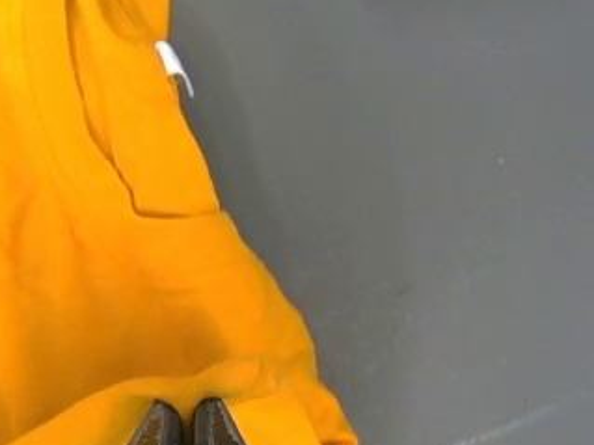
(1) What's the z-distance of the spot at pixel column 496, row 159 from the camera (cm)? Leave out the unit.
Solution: 30.2
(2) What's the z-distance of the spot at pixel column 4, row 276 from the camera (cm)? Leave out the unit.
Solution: 28.0
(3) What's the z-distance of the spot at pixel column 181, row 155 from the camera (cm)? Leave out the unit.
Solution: 26.1
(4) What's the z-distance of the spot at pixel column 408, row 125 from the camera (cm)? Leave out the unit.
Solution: 30.1
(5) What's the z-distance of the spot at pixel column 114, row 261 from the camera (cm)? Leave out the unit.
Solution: 27.8
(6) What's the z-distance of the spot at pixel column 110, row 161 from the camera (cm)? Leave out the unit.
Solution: 27.7
